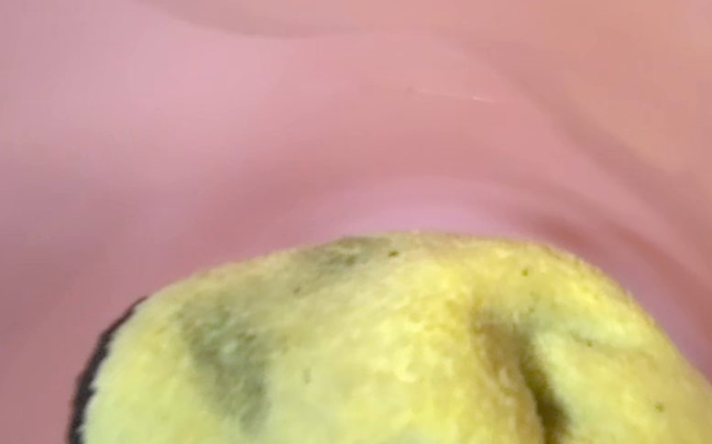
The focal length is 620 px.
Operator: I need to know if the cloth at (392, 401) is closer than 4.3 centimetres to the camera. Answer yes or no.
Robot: No.
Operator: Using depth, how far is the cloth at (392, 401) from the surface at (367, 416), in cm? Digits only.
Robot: 0.4
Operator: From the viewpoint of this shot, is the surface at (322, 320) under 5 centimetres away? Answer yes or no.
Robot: No.
